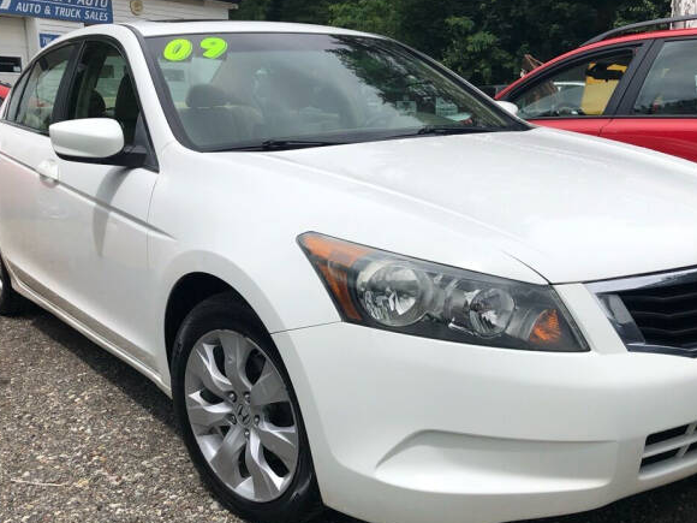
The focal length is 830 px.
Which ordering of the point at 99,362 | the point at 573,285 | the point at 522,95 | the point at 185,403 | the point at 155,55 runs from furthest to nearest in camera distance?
the point at 522,95
the point at 99,362
the point at 155,55
the point at 185,403
the point at 573,285

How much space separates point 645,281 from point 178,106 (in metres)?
1.76

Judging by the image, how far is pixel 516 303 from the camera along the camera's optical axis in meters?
1.97

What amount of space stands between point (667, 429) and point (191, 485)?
5.31 feet

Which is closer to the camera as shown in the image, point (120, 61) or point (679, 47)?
point (120, 61)

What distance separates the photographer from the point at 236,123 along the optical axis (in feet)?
9.77

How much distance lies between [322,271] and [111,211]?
1214mm

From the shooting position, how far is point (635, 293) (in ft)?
6.65

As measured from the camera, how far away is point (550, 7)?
30902mm

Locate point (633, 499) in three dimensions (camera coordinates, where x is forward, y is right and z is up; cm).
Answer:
(258, 91, -76)

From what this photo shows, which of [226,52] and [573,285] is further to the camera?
[226,52]

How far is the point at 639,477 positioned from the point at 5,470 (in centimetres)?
221

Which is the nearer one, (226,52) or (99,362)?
(226,52)

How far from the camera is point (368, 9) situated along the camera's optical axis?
144ft

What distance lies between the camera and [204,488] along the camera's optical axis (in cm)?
282

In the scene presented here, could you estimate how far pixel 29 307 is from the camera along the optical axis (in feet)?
15.8

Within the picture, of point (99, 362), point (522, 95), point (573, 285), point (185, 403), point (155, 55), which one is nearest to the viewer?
point (573, 285)

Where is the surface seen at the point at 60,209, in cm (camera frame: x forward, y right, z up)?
(347, -117, 21)

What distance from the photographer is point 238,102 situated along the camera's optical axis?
3057 millimetres

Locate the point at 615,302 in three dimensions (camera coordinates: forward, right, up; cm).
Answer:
(200, 66, -10)

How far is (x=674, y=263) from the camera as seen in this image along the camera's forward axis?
2085 millimetres

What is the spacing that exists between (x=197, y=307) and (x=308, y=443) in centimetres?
62

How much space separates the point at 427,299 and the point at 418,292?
0.03 m
